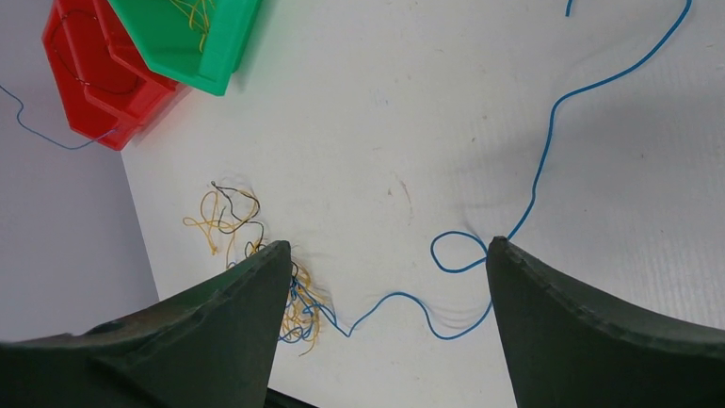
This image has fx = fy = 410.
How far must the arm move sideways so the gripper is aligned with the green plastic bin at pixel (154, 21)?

left: 23.9cm

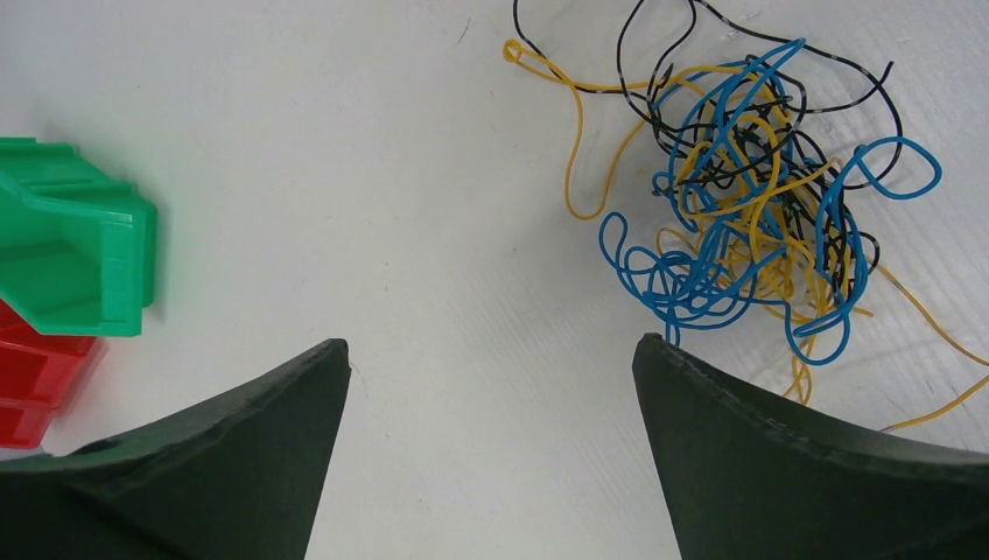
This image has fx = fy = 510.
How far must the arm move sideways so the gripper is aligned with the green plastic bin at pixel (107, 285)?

left: 32.1cm

